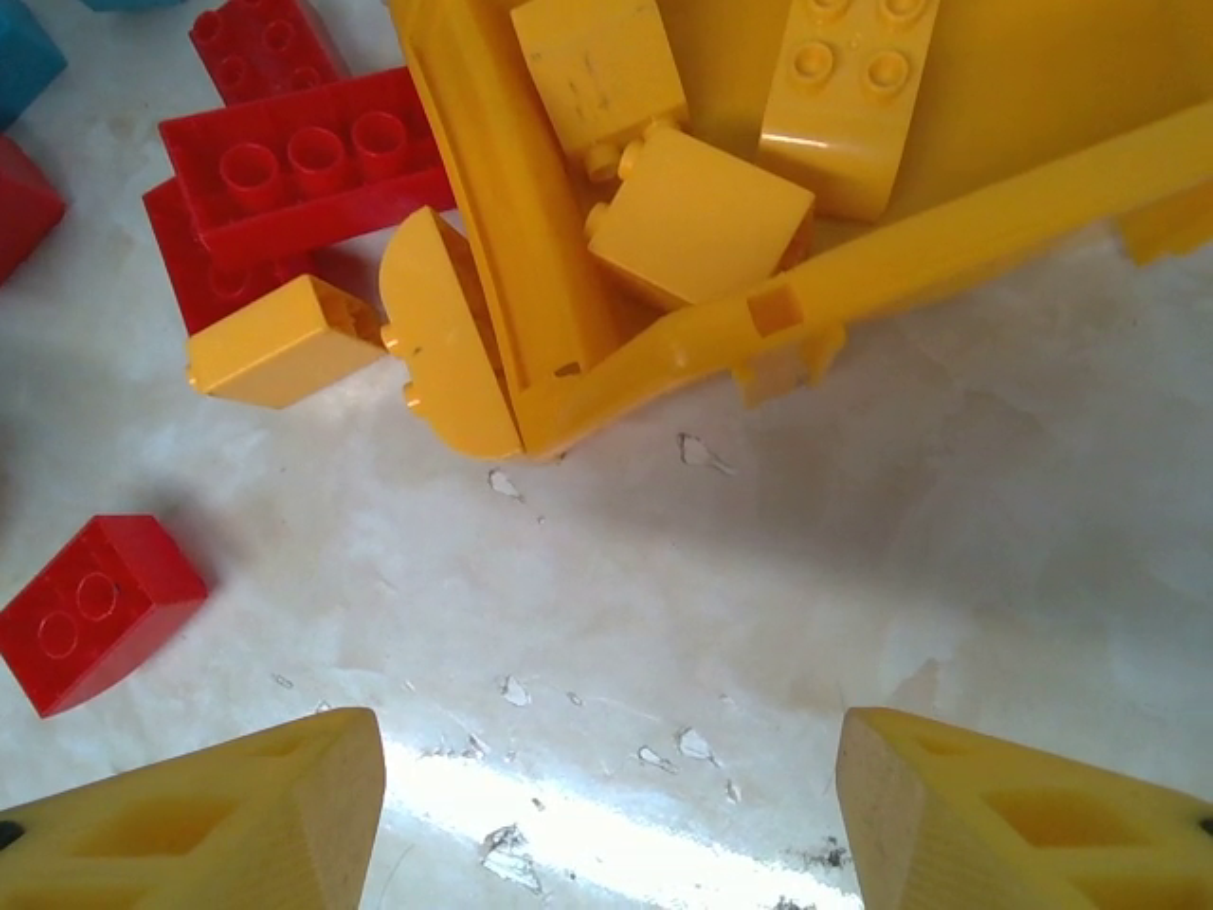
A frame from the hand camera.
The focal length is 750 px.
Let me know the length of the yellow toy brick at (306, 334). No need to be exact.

Estimated 47 millimetres.

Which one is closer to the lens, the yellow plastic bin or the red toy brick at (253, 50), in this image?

I'd say the yellow plastic bin.

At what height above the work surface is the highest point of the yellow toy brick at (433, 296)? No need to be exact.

Its top is 32 millimetres up.

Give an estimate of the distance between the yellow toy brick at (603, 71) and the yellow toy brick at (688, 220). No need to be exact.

Best guess: 44 millimetres.

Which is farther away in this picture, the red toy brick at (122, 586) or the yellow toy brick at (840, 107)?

the red toy brick

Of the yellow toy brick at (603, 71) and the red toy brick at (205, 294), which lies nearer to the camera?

The closer one is the yellow toy brick.

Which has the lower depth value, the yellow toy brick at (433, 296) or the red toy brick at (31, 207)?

The yellow toy brick is nearer.

